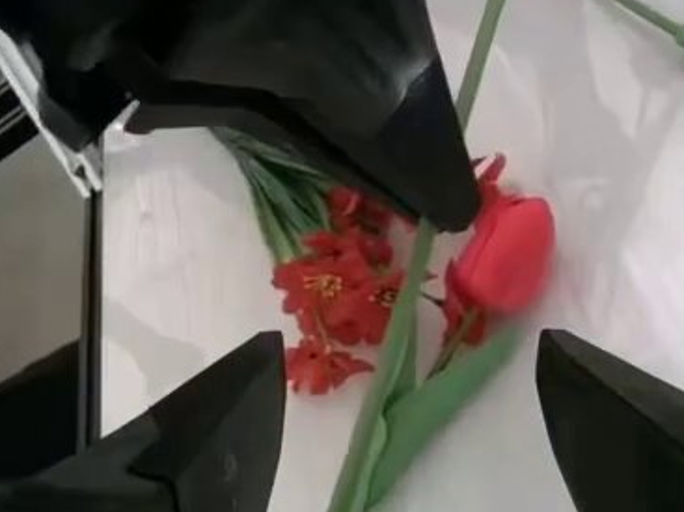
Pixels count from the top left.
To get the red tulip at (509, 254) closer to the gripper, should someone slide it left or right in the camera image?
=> Left
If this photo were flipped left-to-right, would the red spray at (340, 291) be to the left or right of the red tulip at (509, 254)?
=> Right
